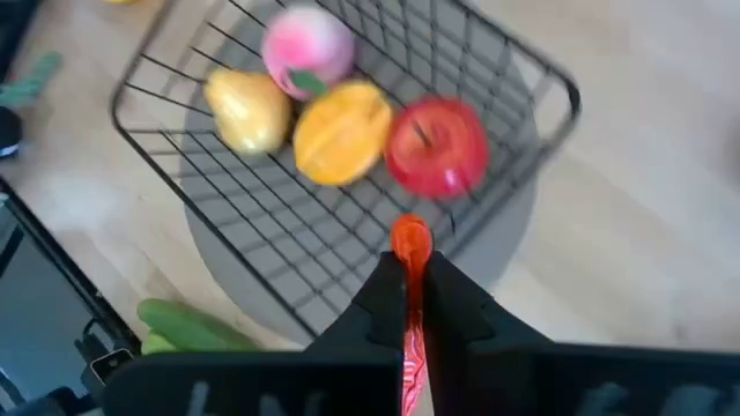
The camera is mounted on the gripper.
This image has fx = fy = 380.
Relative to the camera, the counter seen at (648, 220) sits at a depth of 11.6 inches.
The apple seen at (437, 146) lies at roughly 10.8 inches from the camera.
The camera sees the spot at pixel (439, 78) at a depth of 13.5 inches.
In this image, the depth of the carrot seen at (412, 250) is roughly 3.8 inches.
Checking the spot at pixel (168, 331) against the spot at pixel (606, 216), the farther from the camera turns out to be the spot at pixel (168, 331).
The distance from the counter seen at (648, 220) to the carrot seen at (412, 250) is 11.4 inches.
